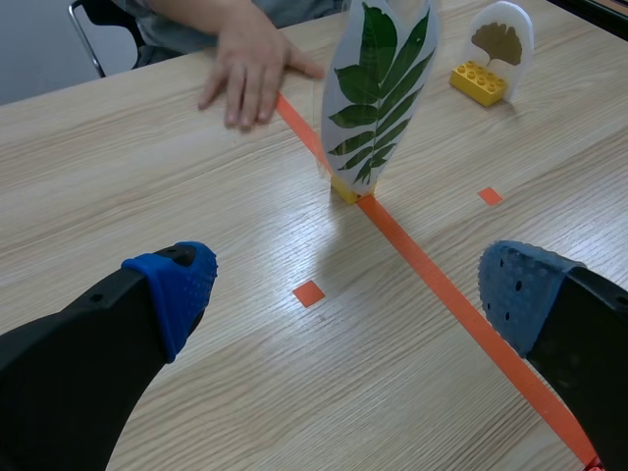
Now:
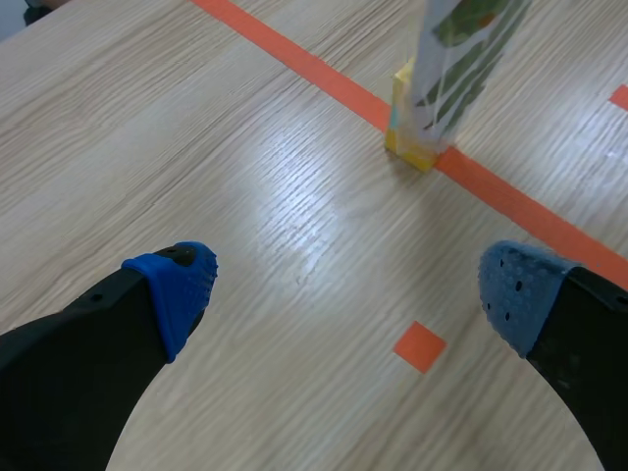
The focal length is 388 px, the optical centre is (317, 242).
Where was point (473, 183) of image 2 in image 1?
[376, 217]
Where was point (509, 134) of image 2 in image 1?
[409, 197]
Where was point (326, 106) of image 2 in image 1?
[306, 155]
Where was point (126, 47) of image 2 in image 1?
[198, 92]
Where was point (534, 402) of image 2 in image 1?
[365, 338]
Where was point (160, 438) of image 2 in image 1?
hidden
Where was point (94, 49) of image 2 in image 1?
[178, 89]
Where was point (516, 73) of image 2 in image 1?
[428, 165]
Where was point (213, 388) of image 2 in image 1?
hidden
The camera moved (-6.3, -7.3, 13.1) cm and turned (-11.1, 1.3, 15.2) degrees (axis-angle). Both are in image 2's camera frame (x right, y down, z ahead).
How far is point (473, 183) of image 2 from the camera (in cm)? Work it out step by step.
Match in image 1: (376, 217)
Lens distortion: small
Corrected for the turn = (376, 217) rotated by (11.1, -1.3, -15.2) degrees = (350, 127)
Disparity in x = 350 - 473 = -123 px
Pixels from centre = 350 - 317 = 33 px
Depth = (focal length * move right - pixels from centre * move ahead) / disparity = (388 * (-6.3) - 33 * 13.1) / (-123) = (-2444.4 - 432.3) / (-123) = -2876.7 / (-123) = 23.4 cm
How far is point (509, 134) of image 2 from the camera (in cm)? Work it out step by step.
Match in image 1: (409, 197)
Lens distortion: small
Corrected for the turn = (409, 197) rotated by (11.1, -1.3, -15.2) degrees = (378, 96)
Disparity in x = 378 - 509 = -131 px
Pixels from centre = 378 - 317 = 61 px
Depth = (focal length * move right - pixels from centre * move ahead) / disparity = (388 * (-6.3) - 61 * 13.1) / (-131) = (-2444.4 - 799.1) / (-131) = -3243.5 / (-131) = 24.8 cm
